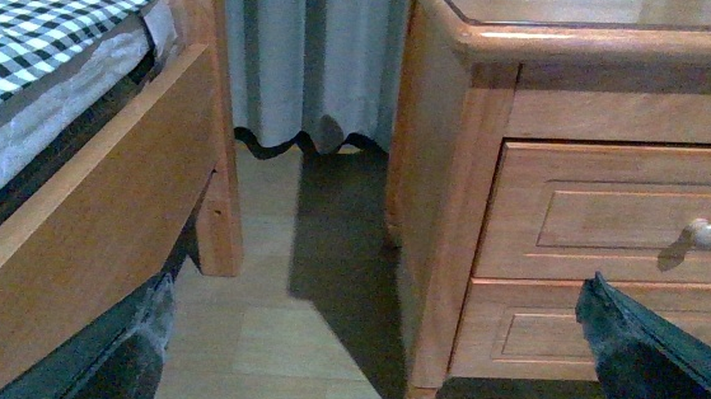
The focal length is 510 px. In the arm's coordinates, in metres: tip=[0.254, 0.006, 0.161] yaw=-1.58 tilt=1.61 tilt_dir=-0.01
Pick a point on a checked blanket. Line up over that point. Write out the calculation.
Checked blanket: pixel (18, 4)
Spot straight below the gripper: below the image
Error right in the image ≈ -0.242 m
Error up in the image ≈ 0.319 m
Image right, in the arm's axes = (cos(yaw), sin(yaw)) = (cos(-1.58), sin(-1.58)) = (-0.009, -1.000)
Image up, in the arm's axes = (-sin(yaw), cos(yaw)) = (1.000, -0.009)
Move = error right * image right + error up * image up = -0.242 * (-0.009, -1.000) + 0.319 * (1.000, -0.009) = (0.321, 0.239) m
Target = tip + move = (0.254, 0.006) + (0.321, 0.239) = (0.575, 0.245) m
Length of the move = sqrt(0.321^2 + 0.239^2) = 0.400 m
Lined up before moving (within 0.02 m)? 0.400 >= 0.02, so no
